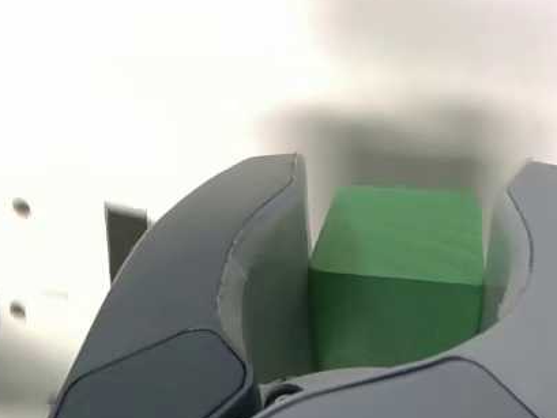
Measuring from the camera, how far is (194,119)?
0.697ft

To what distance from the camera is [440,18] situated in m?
0.18

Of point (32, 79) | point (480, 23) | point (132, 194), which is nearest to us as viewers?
point (480, 23)

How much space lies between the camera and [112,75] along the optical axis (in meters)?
0.21

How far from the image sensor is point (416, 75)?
18.9cm

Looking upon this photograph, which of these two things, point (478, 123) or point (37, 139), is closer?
point (478, 123)

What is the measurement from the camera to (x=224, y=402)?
0.07 meters

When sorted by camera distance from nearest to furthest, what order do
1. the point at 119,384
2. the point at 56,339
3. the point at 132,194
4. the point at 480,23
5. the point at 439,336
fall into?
the point at 119,384 < the point at 439,336 < the point at 480,23 < the point at 132,194 < the point at 56,339

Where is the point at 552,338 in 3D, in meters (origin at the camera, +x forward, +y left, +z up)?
(0.063, -0.033, -0.016)

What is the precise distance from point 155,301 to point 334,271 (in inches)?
1.92

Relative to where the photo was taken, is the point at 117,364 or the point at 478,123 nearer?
the point at 117,364

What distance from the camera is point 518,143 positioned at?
0.20m

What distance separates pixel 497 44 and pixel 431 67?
2.3cm

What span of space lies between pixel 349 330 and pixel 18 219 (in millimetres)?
190

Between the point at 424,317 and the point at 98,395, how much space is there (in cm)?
7.4

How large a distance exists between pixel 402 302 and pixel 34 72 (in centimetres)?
17.3

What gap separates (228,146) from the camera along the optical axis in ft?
0.71

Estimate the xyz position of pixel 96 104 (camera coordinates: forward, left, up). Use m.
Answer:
(0.216, 0.073, 0.042)

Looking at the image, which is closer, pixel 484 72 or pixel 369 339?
pixel 369 339

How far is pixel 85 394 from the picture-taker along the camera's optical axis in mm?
70

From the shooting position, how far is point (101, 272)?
0.26 meters

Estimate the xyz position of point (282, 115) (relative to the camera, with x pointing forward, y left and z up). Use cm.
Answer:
(20.5, -0.2, 3.6)
